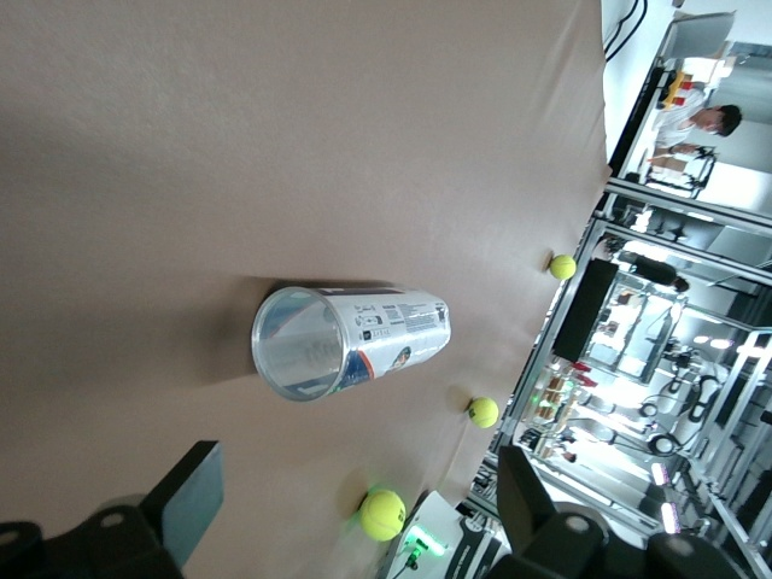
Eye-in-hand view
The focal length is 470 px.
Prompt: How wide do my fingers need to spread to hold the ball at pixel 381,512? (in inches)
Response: 2.5 inches

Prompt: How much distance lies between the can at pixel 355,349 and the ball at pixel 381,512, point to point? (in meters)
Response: 0.424 meters

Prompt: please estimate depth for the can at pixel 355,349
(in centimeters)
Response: 32.0 centimeters

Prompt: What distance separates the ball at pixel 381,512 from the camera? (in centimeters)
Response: 65.0 centimeters

